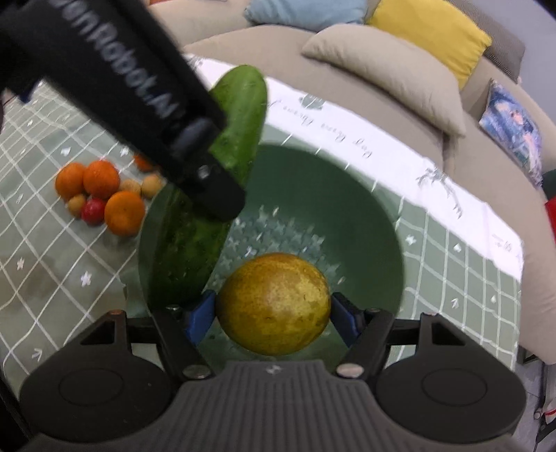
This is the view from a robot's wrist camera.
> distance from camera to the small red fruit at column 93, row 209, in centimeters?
It's 21.7 centimeters away.
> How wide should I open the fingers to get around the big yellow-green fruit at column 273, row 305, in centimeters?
Best guess: 5.2 centimeters.
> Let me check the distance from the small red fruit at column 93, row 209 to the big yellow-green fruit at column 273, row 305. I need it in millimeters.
approx 219 millimeters
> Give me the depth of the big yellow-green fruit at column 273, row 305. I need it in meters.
Its depth is about 0.112 meters.
